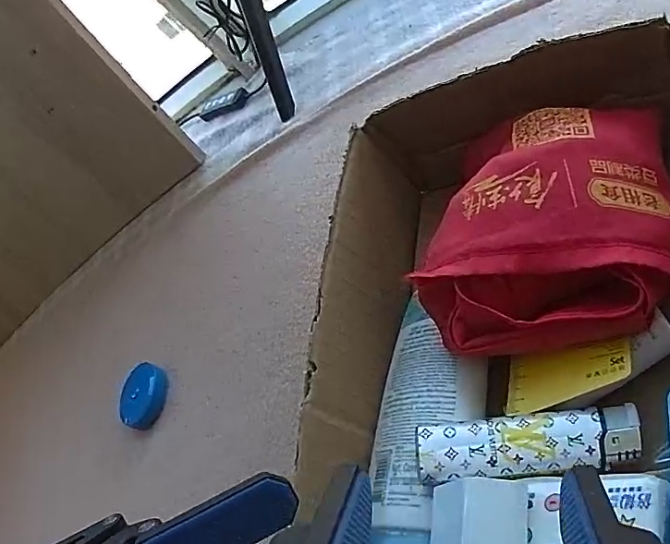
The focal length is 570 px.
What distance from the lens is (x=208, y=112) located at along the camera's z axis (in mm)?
593

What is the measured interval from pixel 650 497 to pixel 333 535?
0.11m

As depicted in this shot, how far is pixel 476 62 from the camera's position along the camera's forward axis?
0.36 metres

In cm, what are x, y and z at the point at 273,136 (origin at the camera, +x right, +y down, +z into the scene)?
(-5.6, -11.7, 48.3)

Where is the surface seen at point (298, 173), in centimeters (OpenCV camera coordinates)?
(-2.9, -7.4, 42.3)

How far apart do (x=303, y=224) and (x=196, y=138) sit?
0.27 m

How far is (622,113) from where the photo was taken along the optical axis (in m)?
0.21

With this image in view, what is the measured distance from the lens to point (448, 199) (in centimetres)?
30.4

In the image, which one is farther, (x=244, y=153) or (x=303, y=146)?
(x=244, y=153)

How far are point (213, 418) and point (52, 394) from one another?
0.31 meters

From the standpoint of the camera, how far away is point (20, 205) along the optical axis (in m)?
0.59

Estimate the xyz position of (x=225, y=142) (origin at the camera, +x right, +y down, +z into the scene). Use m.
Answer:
(-0.110, -0.126, 0.543)

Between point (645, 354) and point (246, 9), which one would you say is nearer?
point (645, 354)

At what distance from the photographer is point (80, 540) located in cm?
17.0

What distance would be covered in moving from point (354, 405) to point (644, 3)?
0.989 feet

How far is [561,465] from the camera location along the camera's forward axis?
0.582 feet

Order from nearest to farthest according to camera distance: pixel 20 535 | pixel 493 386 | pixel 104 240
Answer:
pixel 493 386, pixel 20 535, pixel 104 240

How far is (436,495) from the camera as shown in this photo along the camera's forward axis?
183 millimetres

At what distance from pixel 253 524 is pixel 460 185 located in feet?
0.69

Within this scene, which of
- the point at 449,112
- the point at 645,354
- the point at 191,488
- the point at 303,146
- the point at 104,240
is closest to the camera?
the point at 645,354

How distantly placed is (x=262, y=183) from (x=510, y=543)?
1.146 ft

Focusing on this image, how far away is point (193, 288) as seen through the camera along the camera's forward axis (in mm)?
440

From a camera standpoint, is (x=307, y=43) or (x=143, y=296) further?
(x=307, y=43)
